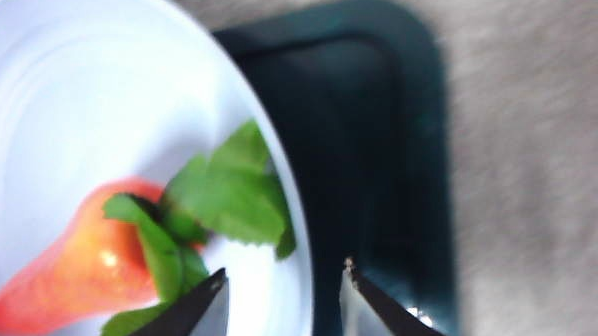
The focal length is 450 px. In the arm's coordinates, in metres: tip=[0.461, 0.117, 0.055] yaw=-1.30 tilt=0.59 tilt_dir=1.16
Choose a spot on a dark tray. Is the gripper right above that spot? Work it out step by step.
Dark tray: pixel (345, 73)
Spot straight below the gripper: (304, 293)
Offset right in the image ≈ 0.005 m
Offset up in the image ≈ 0.068 m
Image right, in the arm's axes = (cos(yaw), sin(yaw)) = (cos(-1.30), sin(-1.30)) = (0.267, -0.964)
Image up, in the arm's axes = (-sin(yaw), cos(yaw)) = (0.964, 0.267)
Move = offset right * image right + offset up * image up = 0.005 * (0.267, -0.964) + 0.068 * (0.964, 0.267) = (0.067, 0.013) m
Goal = tip + move = (0.461, 0.117) + (0.067, 0.013) = (0.528, 0.130) m
Distance to move = sqrt(0.067^2 + 0.013^2) = 0.068 m
Lined up (within 0.02 m)? 0.068 >= 0.02, so no
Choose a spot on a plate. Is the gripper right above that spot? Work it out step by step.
Plate: pixel (94, 84)
Spot straight below the gripper: (304, 293)
Offset right in the image ≈ -0.098 m
Offset up in the image ≈ 0.072 m
Image right, in the arm's axes = (cos(yaw), sin(yaw)) = (cos(-1.30), sin(-1.30)) = (0.267, -0.964)
Image up, in the arm's axes = (-sin(yaw), cos(yaw)) = (0.964, 0.267)
Move = offset right * image right + offset up * image up = -0.098 * (0.267, -0.964) + 0.072 * (0.964, 0.267) = (0.043, 0.114) m
Goal = tip + move = (0.461, 0.117) + (0.043, 0.114) = (0.504, 0.231) m
Distance to move = sqrt(0.043^2 + 0.114^2) = 0.122 m
Lined up (within 0.02 m)? 0.122 >= 0.02, so no
